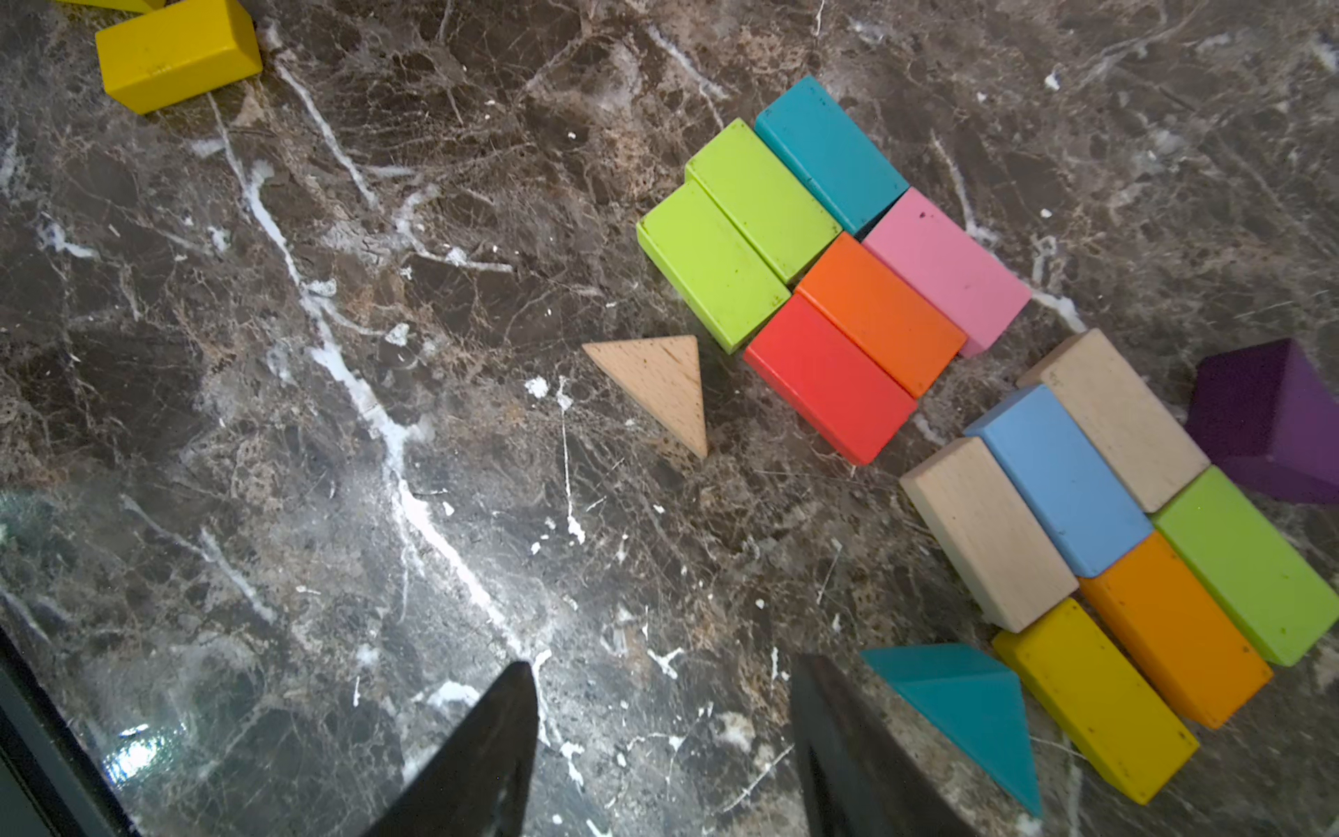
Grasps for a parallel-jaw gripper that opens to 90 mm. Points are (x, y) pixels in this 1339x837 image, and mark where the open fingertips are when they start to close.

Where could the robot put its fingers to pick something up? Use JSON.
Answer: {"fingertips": [[626, 435], [708, 331]]}

